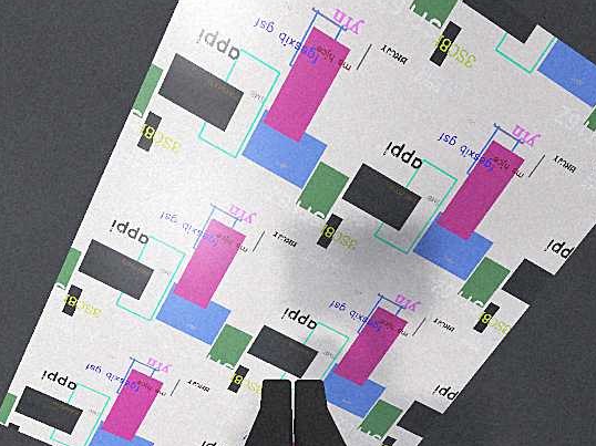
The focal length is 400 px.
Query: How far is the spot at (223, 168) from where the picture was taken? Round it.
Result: Seen from the camera, the spot at (223, 168) lies at a depth of 18 cm.
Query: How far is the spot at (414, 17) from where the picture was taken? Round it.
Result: Seen from the camera, the spot at (414, 17) lies at a depth of 17 cm.
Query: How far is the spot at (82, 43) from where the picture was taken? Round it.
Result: Seen from the camera, the spot at (82, 43) lies at a depth of 16 cm.
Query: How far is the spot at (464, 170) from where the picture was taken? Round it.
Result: Seen from the camera, the spot at (464, 170) lies at a depth of 18 cm.
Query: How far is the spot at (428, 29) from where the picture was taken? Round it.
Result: Seen from the camera, the spot at (428, 29) lies at a depth of 17 cm.
